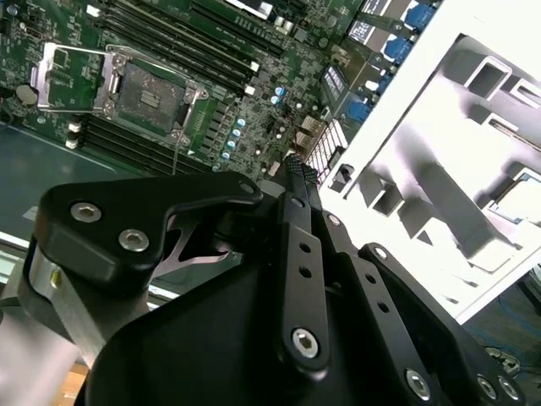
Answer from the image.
How far into the scene is the spot at (170, 209), counting from the camera? [inches]
Answer:
3.4
How far into the scene is the spot at (371, 258), counting from the camera? [inches]
Answer:
4.4
How far into the scene is the spot at (270, 116), counting from the camera? [inches]
Answer:
13.4
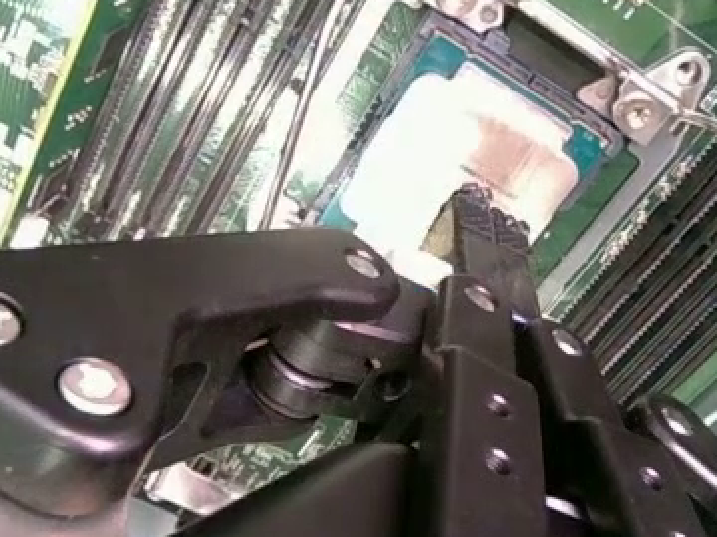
How far into the scene is the spot at (291, 492), counting from the camera? [inches]
Answer:
2.9
How far into the scene is the spot at (251, 132), counting from the camera? [inches]
Answer:
7.1
How far into the scene is the spot at (457, 329), counting from the camera? [inches]
Answer:
4.2
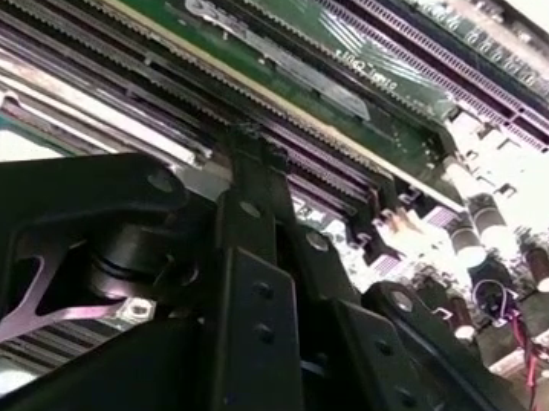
How far into the scene is the spot at (373, 122), counting from the camera? [inches]
Answer:
5.4
How far into the scene is the spot at (387, 2), counting from the camera? [inches]
Answer:
5.2
How far into the scene is the spot at (77, 58), counting from the camera? [inches]
Answer:
5.6
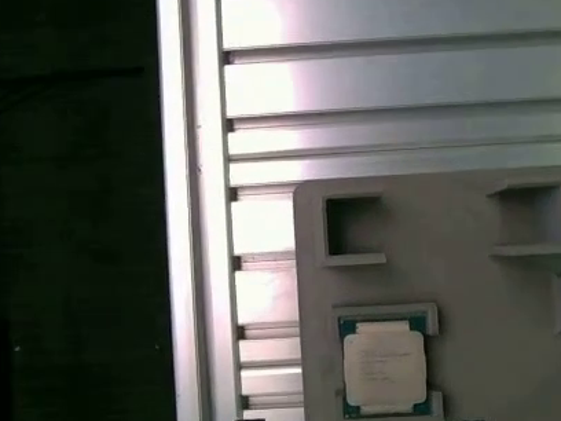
How far into the scene is the spot at (558, 164), counting from the camera? [inches]
Answer:
11.8
How far into the scene is the spot at (443, 240), counting from the camera? [inches]
Answer:
11.7
How far into the scene is the spot at (325, 138), counting from the camera? [inches]
Answer:
12.4
